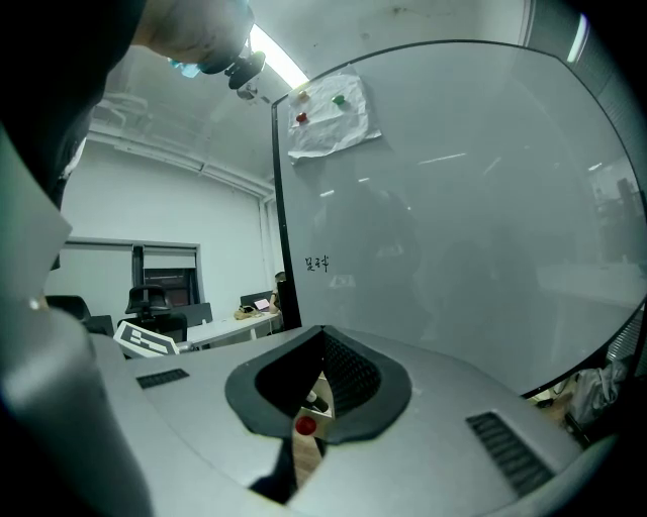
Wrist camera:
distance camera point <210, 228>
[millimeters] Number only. 1872
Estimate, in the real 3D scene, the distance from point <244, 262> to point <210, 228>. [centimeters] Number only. 69.5
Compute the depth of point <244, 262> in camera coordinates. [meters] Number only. 2.201
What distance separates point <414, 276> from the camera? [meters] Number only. 0.208
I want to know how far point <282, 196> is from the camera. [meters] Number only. 0.323
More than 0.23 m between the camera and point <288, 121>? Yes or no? Yes
